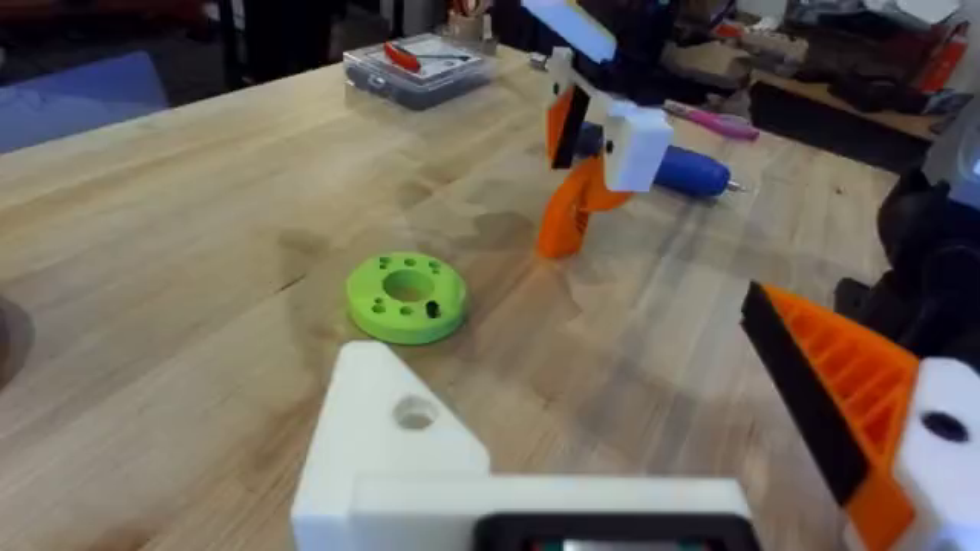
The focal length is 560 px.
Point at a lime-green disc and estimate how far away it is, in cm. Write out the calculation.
Location: (406, 290)
Edge pixels: (348, 298), (466, 298)
Size in the image = 466 - 348 = 118 px
True size: about 8.4 cm
Depth = focal length * true size / size in the image = 560 * 8.4 / 118 = 39.9 cm
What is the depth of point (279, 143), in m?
0.60
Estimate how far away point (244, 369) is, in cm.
35.1
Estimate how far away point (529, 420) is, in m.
0.35
